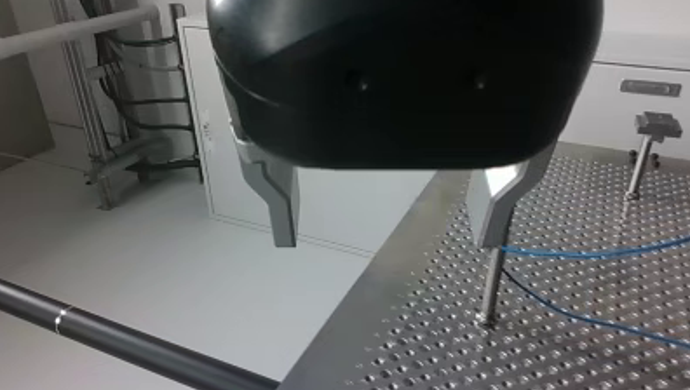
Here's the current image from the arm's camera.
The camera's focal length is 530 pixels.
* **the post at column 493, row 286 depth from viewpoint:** 0.46 meters
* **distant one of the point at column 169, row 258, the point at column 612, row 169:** The point at column 169, row 258
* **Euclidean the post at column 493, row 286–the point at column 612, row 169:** 0.41 meters
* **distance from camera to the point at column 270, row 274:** 1.67 meters
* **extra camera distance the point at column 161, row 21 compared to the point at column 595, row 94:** 0.74 meters
